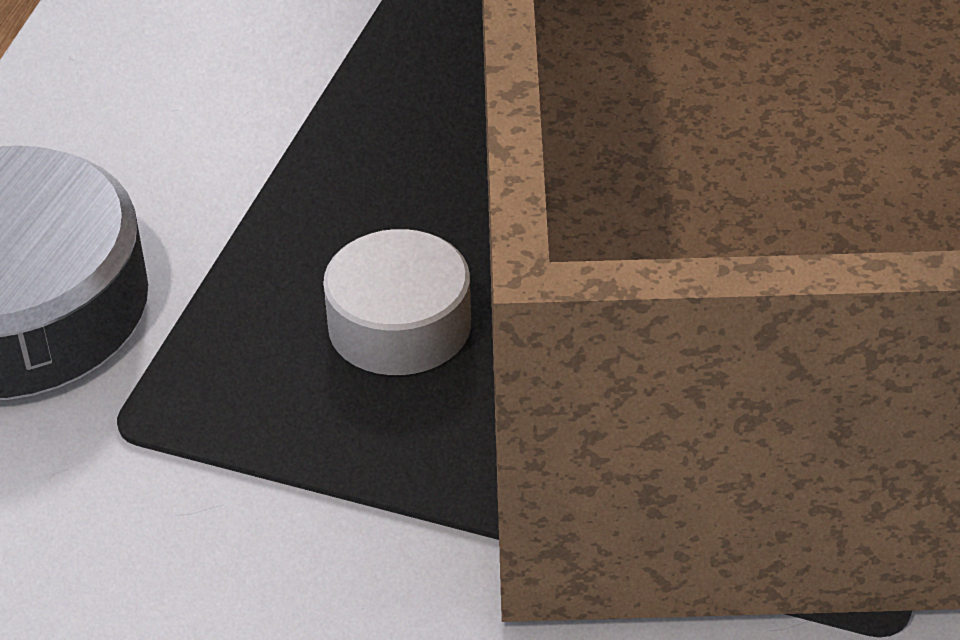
**Question:** how far away is the cylinder at 398,301 from the camera in this shot
In centimetres, please. Roughly is fine. Number only.
**Answer:** 63

**Question:** how far away is the spot at 394,319 from the camera in this shot
In centimetres, please. Roughly is fine. Number only.
**Answer:** 62

**Question:** how far away is the spot at 835,173 from the camera in this shot
In centimetres, please. Roughly is fine. Number only.
**Answer:** 69

